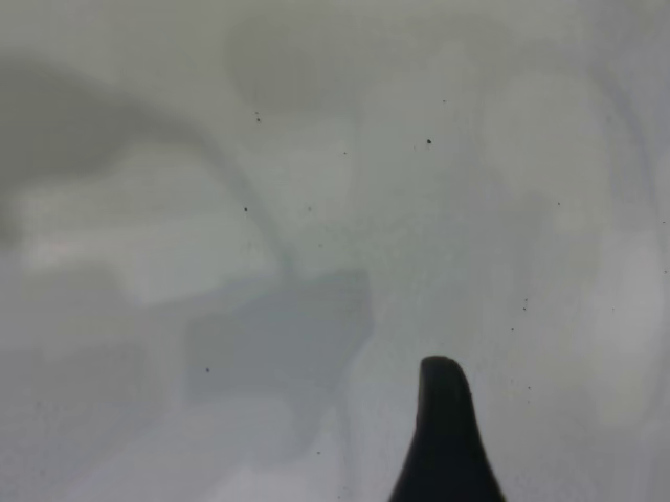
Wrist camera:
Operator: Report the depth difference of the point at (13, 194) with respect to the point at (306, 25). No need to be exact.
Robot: -21 mm
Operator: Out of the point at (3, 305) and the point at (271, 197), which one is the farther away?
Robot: The point at (271, 197)
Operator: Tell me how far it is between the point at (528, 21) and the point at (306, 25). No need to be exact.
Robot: 63 mm
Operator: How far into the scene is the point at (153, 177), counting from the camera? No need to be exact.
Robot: 127 mm
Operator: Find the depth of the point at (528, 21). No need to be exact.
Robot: 165 mm
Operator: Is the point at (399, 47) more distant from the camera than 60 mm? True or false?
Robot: True
